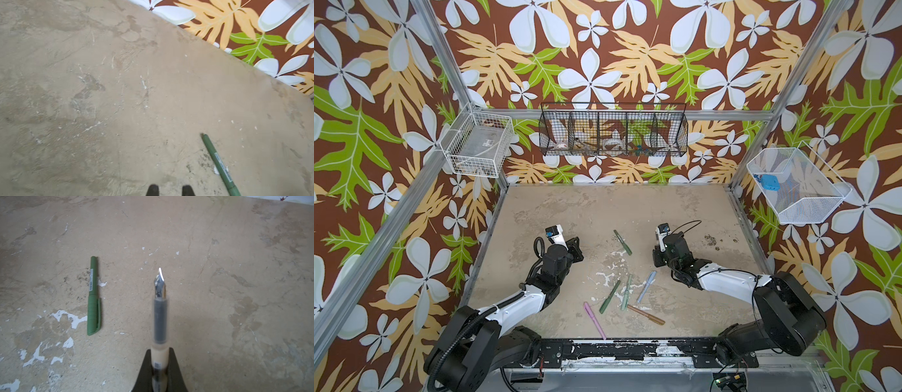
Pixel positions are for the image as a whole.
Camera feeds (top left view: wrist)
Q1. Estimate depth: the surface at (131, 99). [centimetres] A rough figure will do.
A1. Roughly 29 centimetres from the viewpoint.

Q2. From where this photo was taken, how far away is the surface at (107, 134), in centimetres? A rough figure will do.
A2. Close to 24 centimetres.

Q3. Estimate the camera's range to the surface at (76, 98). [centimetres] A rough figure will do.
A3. Looks like 25 centimetres.

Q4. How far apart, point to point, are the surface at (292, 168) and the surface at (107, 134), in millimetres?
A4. About 391 millimetres apart.

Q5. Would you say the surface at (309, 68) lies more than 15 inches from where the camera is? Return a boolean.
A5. True

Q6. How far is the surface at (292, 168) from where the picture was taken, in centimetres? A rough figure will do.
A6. It's about 39 centimetres away.

